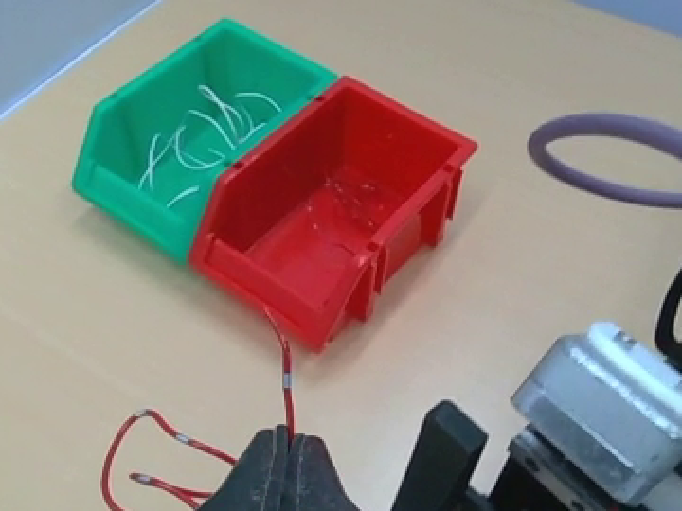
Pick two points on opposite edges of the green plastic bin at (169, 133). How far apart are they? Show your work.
Actual span ≈ 18.3 cm
Edges: (114, 214), (261, 36)
Span in the image = √((261 − 114)² + (214 − 36)²) = 231 px
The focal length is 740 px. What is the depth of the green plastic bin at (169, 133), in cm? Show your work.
Depth = focal length × actual span ÷ span in the image = 740 × 18.3 ÷ 231 = 58.6 cm
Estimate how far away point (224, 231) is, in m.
0.516
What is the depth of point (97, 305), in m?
0.534
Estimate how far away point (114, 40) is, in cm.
70.9
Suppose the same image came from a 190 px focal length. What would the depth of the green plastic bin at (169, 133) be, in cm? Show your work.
Depth = focal length × actual span ÷ span in the image = 190 × 18.3 ÷ 231 = 15.1 cm
